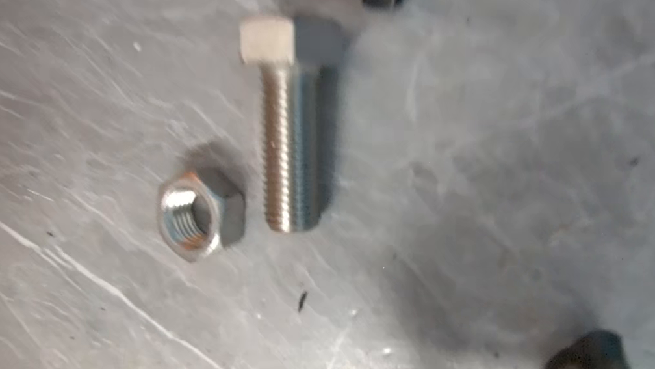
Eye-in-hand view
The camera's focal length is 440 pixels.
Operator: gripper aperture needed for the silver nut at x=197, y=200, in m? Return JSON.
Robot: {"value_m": 0.027}
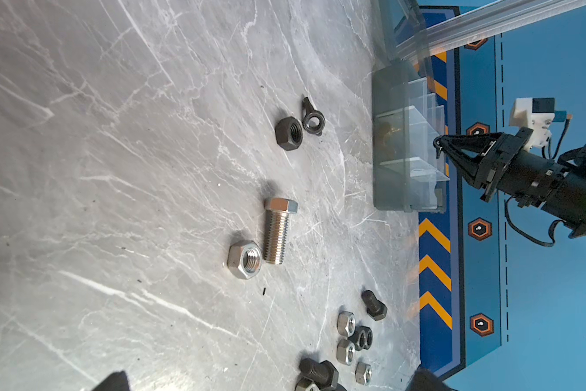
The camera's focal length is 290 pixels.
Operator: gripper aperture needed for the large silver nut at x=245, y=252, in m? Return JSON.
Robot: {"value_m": 0.025}
